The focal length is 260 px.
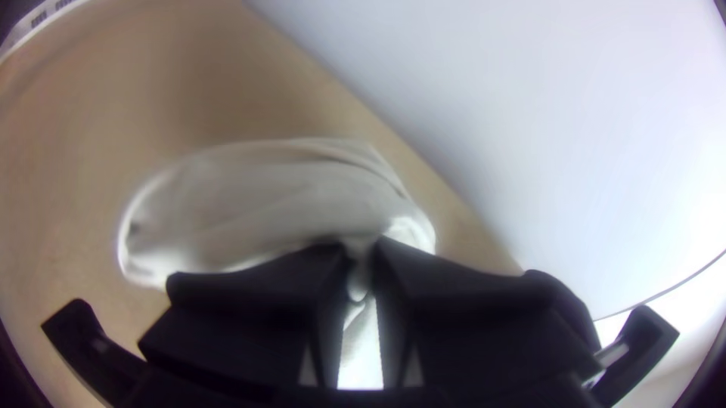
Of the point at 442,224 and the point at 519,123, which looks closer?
the point at 442,224

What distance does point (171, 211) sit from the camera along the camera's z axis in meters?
0.18

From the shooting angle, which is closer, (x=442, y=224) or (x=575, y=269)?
(x=442, y=224)

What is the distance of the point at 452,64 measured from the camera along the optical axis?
0.39 m

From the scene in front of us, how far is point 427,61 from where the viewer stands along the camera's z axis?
0.41 metres

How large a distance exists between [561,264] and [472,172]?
0.32m

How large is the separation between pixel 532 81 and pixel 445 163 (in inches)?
9.42

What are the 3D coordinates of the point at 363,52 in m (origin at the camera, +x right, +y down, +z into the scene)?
(-0.001, -0.235, 0.468)

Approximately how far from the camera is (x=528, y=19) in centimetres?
26.8

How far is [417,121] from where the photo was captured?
19.23 inches

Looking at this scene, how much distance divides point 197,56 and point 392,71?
33.9 centimetres

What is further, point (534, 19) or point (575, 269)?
point (575, 269)

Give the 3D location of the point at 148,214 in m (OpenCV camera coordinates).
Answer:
(-0.185, 0.036, 0.164)

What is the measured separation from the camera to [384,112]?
1.708 feet

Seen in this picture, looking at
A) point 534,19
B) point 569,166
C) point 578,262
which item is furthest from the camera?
point 578,262

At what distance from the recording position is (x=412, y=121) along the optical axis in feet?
1.62

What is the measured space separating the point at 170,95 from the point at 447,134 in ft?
1.49

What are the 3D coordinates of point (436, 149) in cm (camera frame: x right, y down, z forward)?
(14.4, -4.6, 49.8)

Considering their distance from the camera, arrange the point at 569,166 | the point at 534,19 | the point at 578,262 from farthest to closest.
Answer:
the point at 578,262 → the point at 569,166 → the point at 534,19

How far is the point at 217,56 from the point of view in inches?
12.08

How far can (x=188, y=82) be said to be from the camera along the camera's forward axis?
0.870 ft

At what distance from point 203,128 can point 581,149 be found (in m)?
0.54

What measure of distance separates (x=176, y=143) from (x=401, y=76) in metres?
0.38
